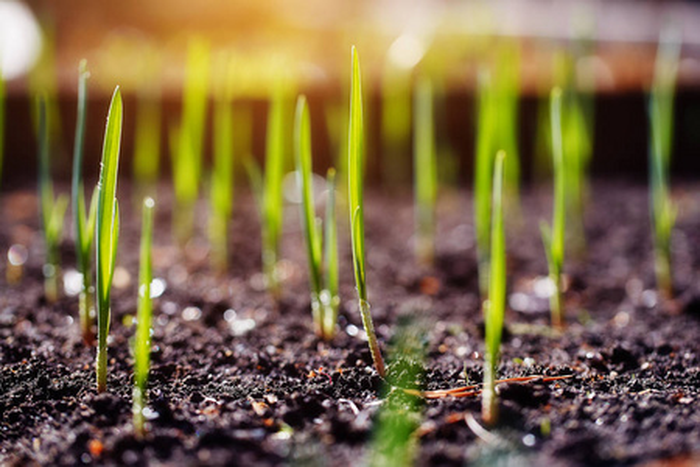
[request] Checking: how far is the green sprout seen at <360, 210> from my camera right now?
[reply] 28.7 cm
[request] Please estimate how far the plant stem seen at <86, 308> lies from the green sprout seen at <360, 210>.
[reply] 9.8 cm
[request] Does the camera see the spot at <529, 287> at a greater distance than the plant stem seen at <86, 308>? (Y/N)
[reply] Y
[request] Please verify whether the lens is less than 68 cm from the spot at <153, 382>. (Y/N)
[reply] Y
